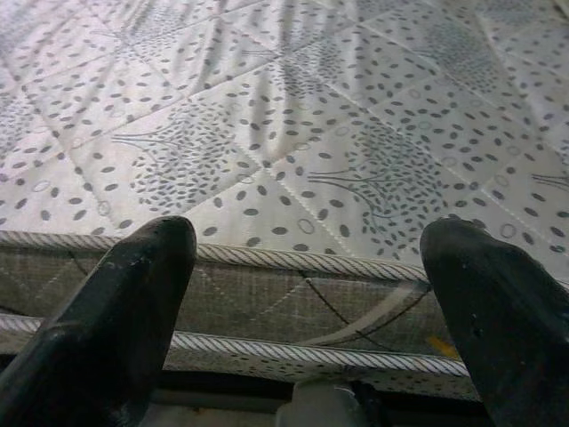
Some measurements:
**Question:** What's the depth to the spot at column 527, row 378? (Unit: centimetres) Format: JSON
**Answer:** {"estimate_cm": 6.0}

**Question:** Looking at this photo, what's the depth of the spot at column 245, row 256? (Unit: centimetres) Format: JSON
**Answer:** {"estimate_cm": 21.2}

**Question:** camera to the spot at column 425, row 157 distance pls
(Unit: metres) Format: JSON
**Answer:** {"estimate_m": 0.257}

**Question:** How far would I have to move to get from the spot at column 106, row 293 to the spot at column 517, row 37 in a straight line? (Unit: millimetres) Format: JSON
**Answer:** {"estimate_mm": 447}

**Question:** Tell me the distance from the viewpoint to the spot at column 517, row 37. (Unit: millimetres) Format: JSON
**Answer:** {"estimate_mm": 365}

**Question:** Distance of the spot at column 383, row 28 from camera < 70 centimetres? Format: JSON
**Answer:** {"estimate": true}

